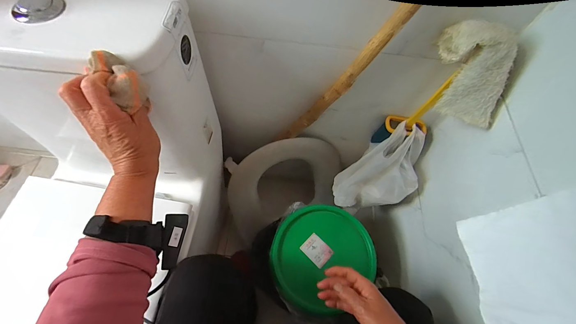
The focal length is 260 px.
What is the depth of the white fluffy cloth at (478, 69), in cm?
42.2
